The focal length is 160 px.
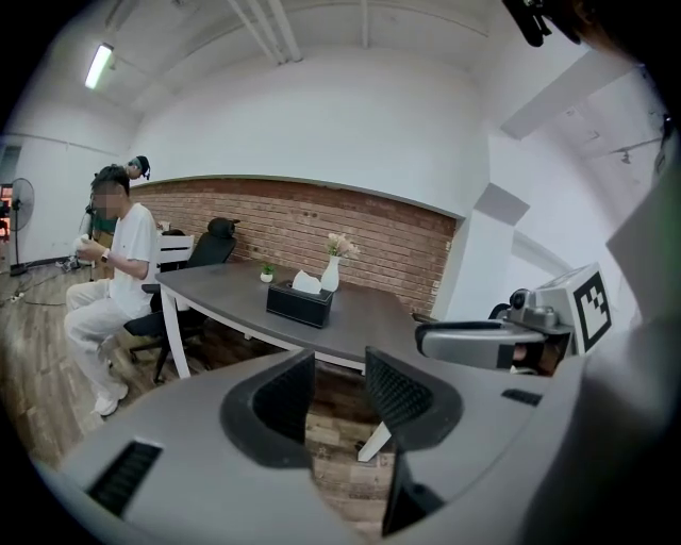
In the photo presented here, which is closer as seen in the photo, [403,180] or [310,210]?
[403,180]

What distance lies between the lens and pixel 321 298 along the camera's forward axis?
1.668 feet

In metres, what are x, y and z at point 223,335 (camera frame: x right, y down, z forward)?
(-1.093, 0.598, 1.246)

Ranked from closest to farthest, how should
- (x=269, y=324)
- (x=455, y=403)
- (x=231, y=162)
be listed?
(x=455, y=403)
(x=269, y=324)
(x=231, y=162)

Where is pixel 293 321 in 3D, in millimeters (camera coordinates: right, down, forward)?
(-158, 166, 508)

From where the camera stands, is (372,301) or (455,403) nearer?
(455,403)

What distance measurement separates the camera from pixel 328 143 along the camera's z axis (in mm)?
949

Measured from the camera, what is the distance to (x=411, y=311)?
1.183 m

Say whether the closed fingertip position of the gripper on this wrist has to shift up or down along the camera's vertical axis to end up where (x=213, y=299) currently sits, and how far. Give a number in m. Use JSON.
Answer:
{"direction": "down", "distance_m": 0.048}

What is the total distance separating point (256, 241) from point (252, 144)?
0.825 m

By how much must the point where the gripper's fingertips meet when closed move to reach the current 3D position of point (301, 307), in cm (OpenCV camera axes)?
(-13.4, 5.9, 39.0)

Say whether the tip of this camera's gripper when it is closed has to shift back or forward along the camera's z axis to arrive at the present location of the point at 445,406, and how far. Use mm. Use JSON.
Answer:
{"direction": "back", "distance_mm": 72}

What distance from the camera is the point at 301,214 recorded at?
117.6 cm

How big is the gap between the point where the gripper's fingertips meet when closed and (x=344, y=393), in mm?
1238

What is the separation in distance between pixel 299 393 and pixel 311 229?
3.905 feet

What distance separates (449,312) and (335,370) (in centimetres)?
100.3

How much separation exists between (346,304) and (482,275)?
962 millimetres

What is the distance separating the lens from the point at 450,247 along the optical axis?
3.538 feet

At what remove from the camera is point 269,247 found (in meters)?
1.239

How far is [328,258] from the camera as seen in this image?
1199 millimetres

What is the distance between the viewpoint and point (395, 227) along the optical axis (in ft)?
3.649

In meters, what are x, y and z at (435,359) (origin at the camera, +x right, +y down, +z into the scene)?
(0.082, 0.075, 0.116)

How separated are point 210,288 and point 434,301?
1430 millimetres

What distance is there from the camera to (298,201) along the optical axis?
3.822 ft

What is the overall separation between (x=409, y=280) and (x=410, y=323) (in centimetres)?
52.4

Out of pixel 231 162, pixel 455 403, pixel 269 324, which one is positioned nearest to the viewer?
pixel 455 403

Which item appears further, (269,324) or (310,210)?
(310,210)
